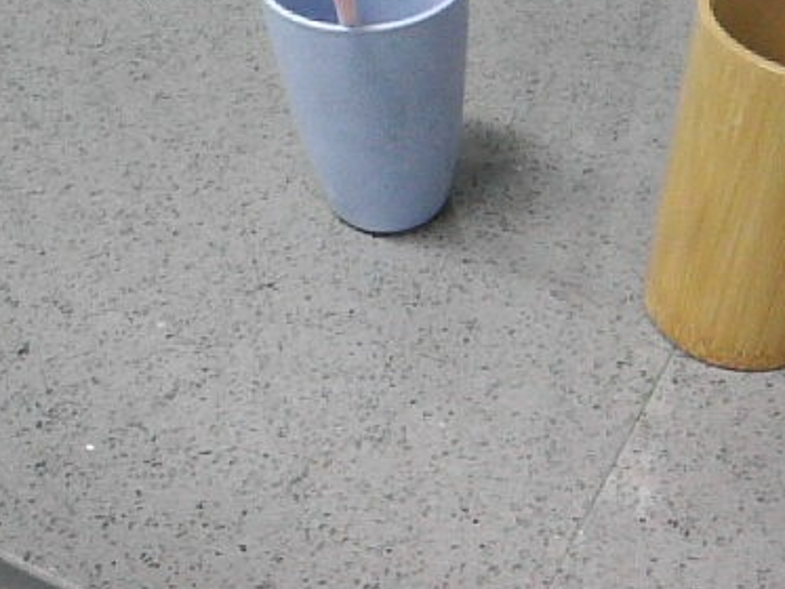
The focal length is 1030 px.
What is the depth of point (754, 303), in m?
0.381
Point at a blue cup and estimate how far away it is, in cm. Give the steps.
Pixel: (373, 87)
Edges: (291, 102), (461, 102)
Span in pixels = 461 − 291 = 170 px
Real span ≈ 6.6 cm
Distance = focal length × real span ÷ span in pixels = 1030 × 6.6 ÷ 170 = 40.0 cm
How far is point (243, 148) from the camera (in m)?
0.489
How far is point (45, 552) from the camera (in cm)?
35.8
